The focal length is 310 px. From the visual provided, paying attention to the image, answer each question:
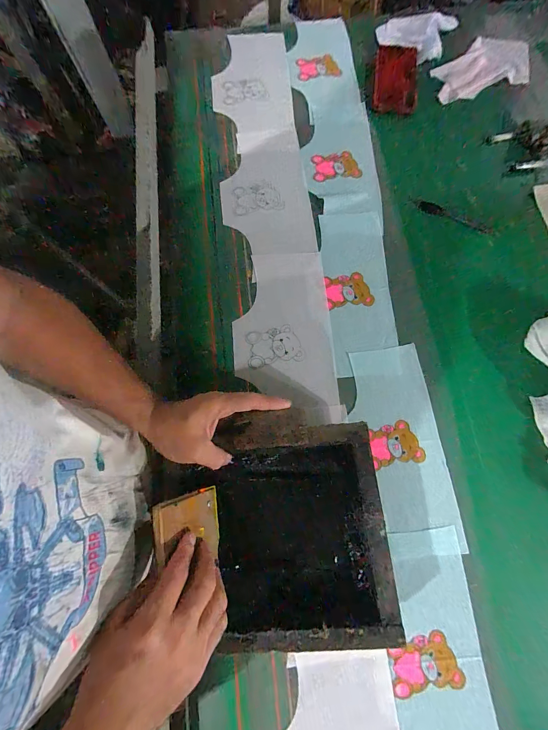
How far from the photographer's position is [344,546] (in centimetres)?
37.2

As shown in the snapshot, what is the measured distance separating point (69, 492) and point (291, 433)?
0.742ft

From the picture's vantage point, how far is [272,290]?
50.6 centimetres

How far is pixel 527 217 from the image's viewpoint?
549 millimetres

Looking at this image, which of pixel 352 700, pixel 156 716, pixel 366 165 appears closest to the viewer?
pixel 156 716

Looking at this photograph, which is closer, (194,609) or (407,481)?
(194,609)

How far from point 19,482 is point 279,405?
0.245 meters

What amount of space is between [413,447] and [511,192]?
19.77 inches

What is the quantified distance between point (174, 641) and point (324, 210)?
0.604 meters

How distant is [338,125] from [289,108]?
100 millimetres

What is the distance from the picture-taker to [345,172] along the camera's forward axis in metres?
0.563

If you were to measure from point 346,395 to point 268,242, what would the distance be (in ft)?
0.952

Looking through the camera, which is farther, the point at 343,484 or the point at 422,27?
the point at 422,27

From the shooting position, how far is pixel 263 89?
0.613 metres

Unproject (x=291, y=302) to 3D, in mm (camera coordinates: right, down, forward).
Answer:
(29, -101, 499)

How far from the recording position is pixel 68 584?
0.248 metres

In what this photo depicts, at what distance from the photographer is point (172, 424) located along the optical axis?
0.358m

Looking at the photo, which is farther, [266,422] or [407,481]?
[407,481]

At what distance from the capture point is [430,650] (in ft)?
1.250

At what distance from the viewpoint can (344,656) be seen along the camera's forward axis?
383mm

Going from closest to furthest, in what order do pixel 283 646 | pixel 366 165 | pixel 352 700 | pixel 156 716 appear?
pixel 156 716
pixel 283 646
pixel 352 700
pixel 366 165

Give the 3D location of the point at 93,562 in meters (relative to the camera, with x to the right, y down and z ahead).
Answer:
(-0.158, 0.174, 0.271)

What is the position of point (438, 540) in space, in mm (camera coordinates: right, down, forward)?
(219, 233, 410)
